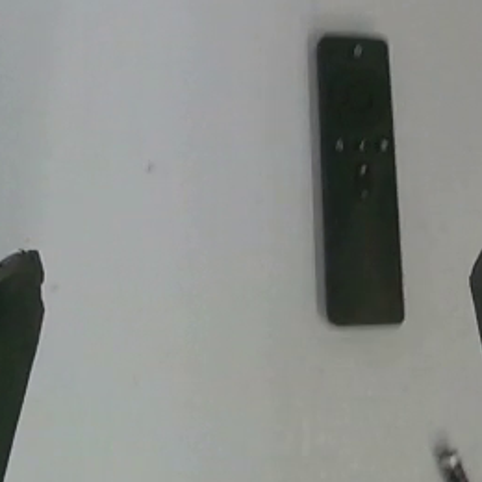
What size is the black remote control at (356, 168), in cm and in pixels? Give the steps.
Physical span: about 14.8 cm
Opposite edges: (349, 36), (365, 323)
Apparent span = sqrt((365 - 349)^2 + (323 - 36)^2) = 287 px
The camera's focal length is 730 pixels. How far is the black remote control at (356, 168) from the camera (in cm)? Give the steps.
Depth = focal length * physical span / apparent span = 730 * 14.8 / 287 = 37.6 cm
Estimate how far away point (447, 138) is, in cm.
40.1
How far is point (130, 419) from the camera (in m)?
0.32
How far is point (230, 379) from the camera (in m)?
0.34
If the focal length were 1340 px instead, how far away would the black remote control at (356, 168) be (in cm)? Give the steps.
Depth = focal length * physical span / apparent span = 1340 * 14.8 / 287 = 69.1 cm
